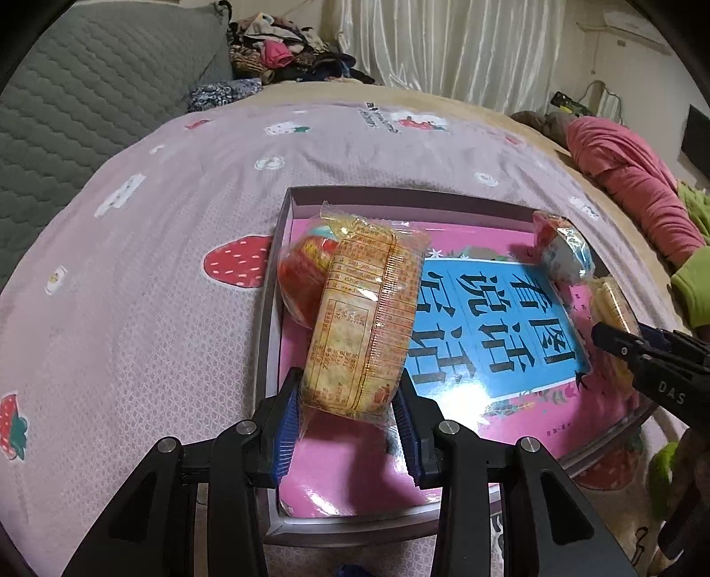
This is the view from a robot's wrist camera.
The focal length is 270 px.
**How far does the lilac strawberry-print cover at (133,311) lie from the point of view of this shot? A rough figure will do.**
approx. 15 centimeters

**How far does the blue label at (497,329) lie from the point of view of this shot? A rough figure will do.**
approx. 17 centimeters

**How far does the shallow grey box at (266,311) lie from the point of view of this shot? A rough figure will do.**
approx. 14 centimeters

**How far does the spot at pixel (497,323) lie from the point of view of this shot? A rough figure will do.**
approx. 17 centimeters

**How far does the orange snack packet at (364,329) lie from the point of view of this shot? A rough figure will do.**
approx. 11 centimeters

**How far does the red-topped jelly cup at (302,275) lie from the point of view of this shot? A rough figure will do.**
approx. 13 centimeters

